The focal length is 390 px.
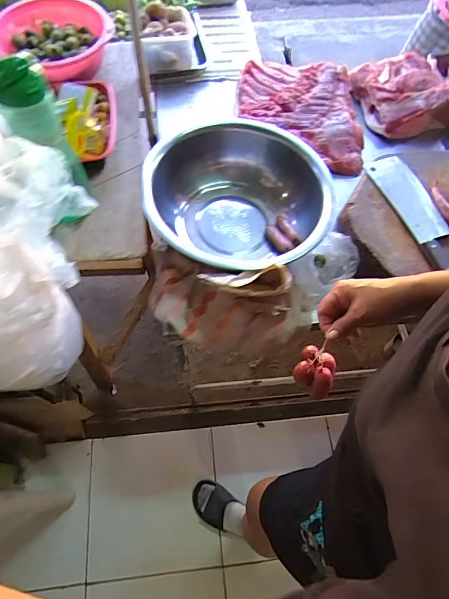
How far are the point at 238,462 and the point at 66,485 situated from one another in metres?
0.52

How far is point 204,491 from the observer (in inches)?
46.58

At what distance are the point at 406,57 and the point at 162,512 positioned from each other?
4.769ft

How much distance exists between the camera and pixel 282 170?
31.96 inches

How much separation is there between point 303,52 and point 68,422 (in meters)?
2.34

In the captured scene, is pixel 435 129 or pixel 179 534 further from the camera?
pixel 179 534

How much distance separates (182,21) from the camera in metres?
1.08

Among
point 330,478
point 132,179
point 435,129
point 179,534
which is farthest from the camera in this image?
point 179,534

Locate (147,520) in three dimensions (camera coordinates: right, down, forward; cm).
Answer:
(-22.9, 65.8, 116.9)

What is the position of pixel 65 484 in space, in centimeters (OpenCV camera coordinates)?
(-47.5, 55.2, 117.3)

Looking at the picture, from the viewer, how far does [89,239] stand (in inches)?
26.91

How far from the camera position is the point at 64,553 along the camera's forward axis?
3.622ft

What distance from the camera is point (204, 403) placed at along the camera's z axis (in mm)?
1334

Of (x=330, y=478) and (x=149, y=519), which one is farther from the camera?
(x=149, y=519)

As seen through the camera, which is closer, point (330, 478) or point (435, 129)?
point (330, 478)

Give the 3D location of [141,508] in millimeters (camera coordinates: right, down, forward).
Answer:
(-248, 625, 1175)

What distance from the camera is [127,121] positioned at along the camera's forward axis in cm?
79.9

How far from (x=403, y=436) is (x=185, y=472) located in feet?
3.61

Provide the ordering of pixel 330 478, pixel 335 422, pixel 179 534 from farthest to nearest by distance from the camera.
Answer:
pixel 335 422 → pixel 179 534 → pixel 330 478

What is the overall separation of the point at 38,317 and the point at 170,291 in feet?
0.94

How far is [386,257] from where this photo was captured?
744 millimetres

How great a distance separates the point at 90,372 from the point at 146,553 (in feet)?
1.88

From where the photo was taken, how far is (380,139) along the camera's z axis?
40.06 inches
